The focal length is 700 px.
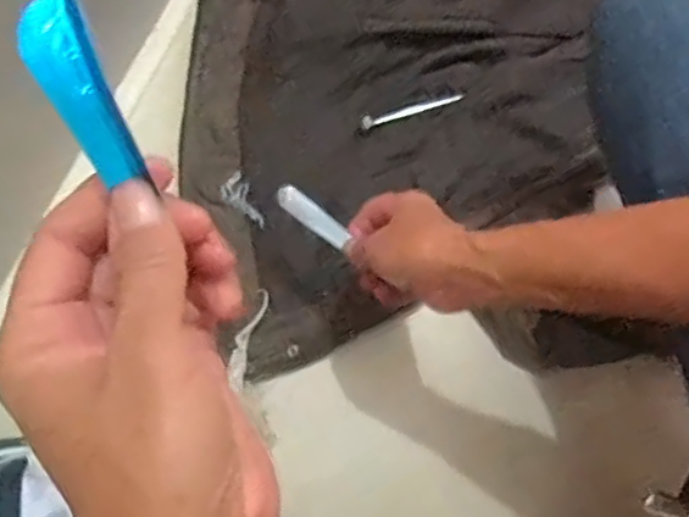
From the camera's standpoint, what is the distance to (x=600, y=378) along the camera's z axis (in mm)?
598

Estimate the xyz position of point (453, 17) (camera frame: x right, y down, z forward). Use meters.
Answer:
(0.103, -0.229, 0.685)

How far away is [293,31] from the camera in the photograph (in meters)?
0.68

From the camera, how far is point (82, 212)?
21.9cm

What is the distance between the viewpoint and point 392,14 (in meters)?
0.69

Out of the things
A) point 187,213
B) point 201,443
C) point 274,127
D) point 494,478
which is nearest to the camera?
point 201,443

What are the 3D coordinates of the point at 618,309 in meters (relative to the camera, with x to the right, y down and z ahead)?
(0.142, 0.027, 0.371)

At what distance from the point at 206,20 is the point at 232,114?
3.84 inches

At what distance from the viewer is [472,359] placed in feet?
2.01

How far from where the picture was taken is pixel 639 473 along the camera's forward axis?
581mm

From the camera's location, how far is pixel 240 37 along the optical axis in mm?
669

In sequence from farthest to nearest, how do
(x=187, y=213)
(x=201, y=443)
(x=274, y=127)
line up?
(x=274, y=127) → (x=187, y=213) → (x=201, y=443)

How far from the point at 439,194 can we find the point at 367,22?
19.1 centimetres

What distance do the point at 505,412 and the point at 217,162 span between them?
336 millimetres

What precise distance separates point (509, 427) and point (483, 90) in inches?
11.94

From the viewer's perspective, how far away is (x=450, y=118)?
657 mm

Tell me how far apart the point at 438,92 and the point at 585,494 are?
37.7cm

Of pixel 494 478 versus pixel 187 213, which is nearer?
pixel 187 213

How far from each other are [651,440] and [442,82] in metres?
0.36

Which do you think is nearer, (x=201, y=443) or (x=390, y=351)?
(x=201, y=443)

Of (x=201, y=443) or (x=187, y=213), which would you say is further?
(x=187, y=213)

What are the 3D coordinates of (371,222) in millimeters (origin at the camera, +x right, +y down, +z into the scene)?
(19, -26, 518)

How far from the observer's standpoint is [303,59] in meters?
0.68
